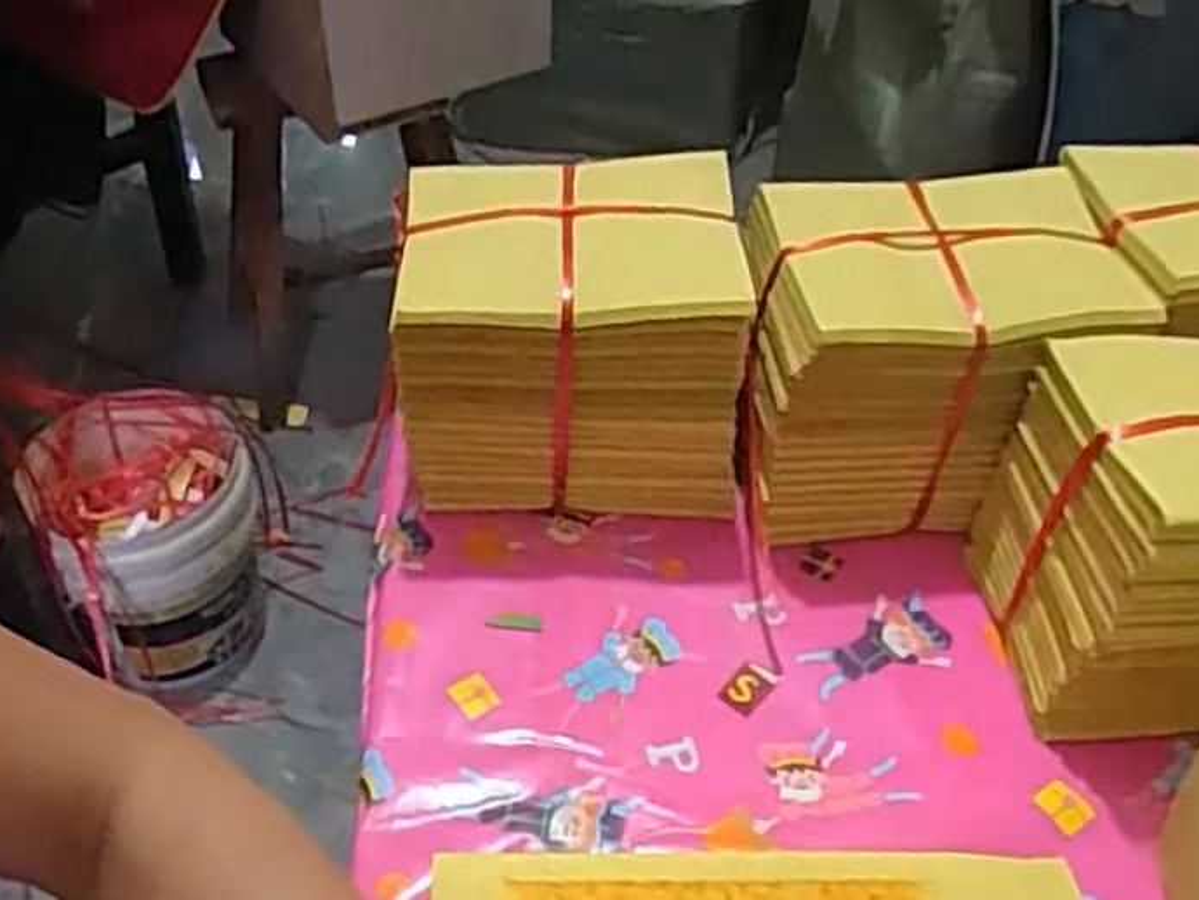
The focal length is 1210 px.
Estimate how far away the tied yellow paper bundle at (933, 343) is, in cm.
61.1
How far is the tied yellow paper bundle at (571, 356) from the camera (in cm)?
61.8
